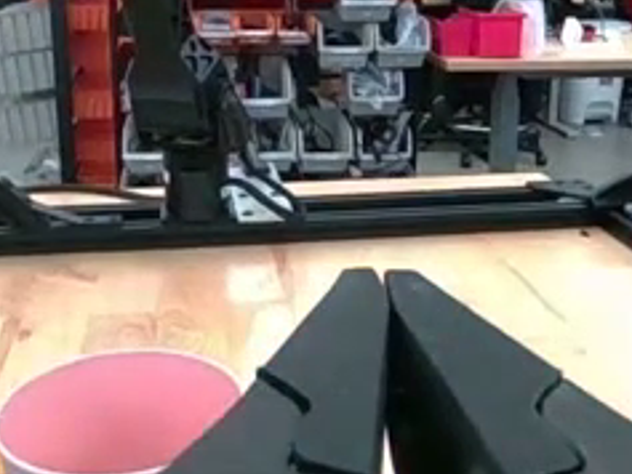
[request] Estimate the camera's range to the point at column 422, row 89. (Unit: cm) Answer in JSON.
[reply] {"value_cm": 224.6}
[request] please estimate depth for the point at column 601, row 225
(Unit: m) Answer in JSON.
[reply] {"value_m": 0.767}
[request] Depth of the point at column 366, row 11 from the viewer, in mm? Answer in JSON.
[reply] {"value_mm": 2089}
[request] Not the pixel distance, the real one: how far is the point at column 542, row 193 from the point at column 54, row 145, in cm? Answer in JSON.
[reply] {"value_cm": 197.0}
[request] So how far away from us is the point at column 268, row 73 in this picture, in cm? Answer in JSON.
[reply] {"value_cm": 219.7}
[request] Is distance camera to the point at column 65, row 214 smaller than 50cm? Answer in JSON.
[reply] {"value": false}
